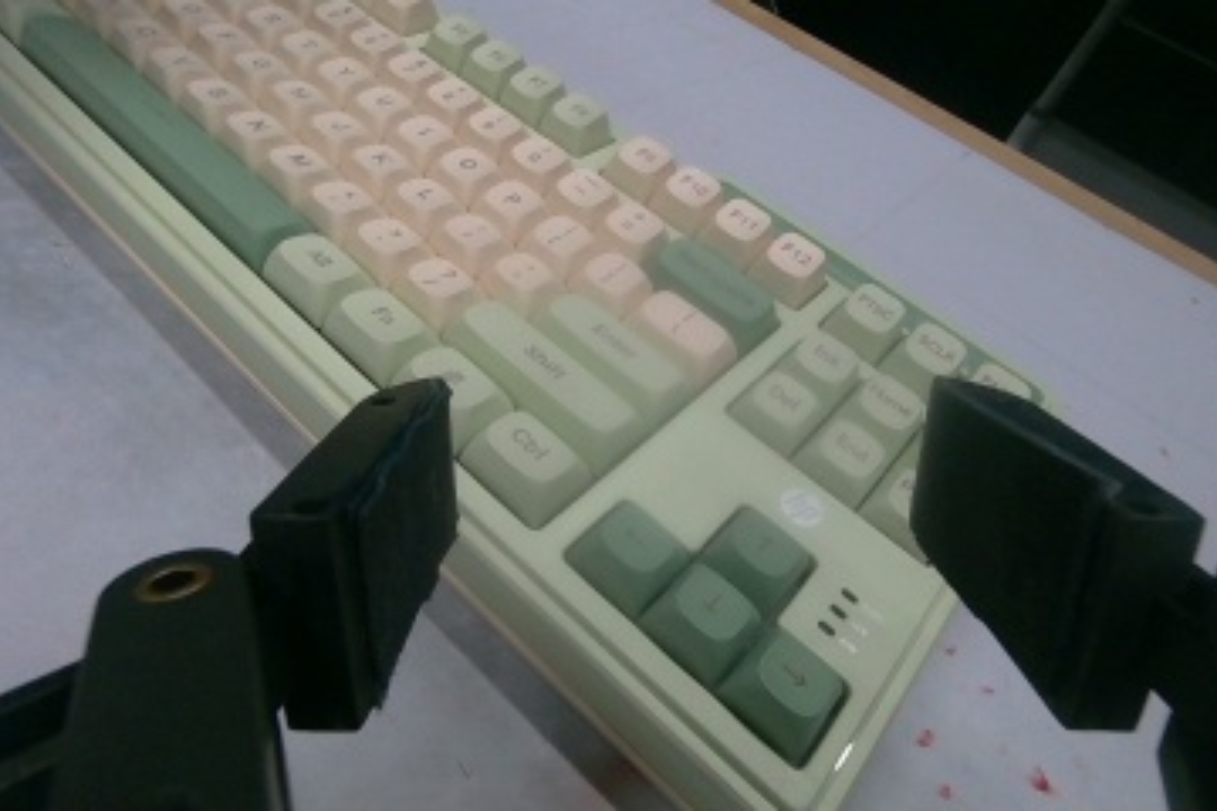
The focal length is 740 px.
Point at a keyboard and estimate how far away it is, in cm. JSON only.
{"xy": [393, 204], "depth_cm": 19.6}
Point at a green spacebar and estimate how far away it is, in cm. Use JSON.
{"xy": [194, 163], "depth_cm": 18.4}
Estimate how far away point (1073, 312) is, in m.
0.311
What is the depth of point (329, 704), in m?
0.070
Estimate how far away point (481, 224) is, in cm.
19.4
